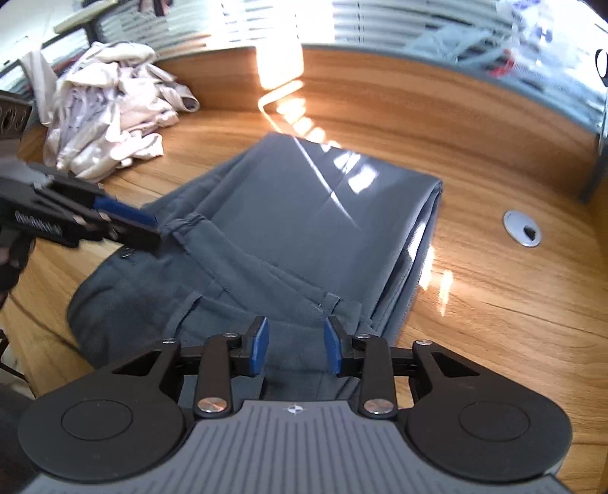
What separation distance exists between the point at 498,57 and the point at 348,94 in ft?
0.823

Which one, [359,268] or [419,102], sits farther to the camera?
[419,102]

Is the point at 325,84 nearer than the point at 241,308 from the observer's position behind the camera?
No

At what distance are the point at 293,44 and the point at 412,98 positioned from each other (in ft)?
0.698

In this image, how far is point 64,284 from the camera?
276mm

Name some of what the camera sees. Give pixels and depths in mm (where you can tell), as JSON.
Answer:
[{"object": "trousers", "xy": [311, 212], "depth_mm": 285}, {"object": "round metal cable grommet", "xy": [522, 229]}]

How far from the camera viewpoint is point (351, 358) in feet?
0.277

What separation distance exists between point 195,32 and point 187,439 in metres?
0.631

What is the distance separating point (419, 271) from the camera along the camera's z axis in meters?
0.236

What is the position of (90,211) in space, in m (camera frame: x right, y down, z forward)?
(-0.148, -0.029, 0.163)

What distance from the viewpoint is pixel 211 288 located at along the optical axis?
0.765 ft

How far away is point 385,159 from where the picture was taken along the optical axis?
1.161ft

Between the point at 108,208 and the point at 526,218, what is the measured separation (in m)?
0.455

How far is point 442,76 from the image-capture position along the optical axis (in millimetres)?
294

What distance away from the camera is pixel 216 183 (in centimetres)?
32.6

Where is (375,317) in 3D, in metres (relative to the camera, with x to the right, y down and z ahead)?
(0.063, 0.052, 0.210)

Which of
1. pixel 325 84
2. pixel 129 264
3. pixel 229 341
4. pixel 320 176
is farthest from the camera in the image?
pixel 325 84

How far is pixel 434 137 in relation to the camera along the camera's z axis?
371 mm
